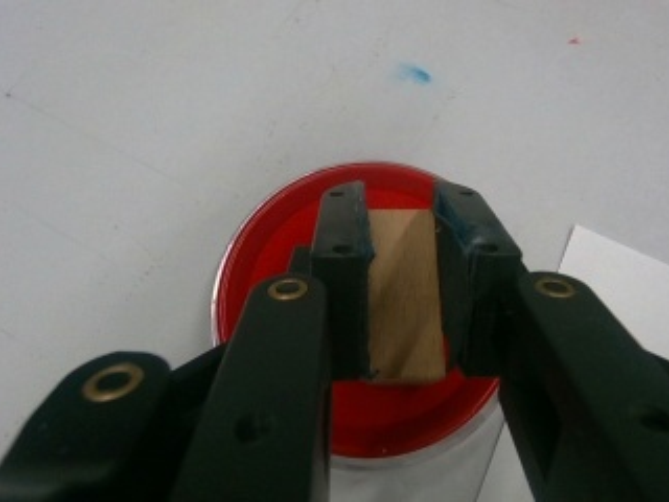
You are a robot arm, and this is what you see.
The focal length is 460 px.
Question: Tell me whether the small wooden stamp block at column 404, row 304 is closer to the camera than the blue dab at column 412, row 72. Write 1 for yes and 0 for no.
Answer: 1

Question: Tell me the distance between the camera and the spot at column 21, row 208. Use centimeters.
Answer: ~14.7 centimetres.

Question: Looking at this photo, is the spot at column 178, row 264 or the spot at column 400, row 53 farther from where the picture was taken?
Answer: The spot at column 400, row 53.

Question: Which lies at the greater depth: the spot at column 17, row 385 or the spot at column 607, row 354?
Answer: The spot at column 17, row 385.

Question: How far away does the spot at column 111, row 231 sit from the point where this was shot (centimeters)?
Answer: ~14.2 centimetres.

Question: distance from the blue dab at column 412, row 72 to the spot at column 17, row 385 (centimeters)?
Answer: ~15.0 centimetres.

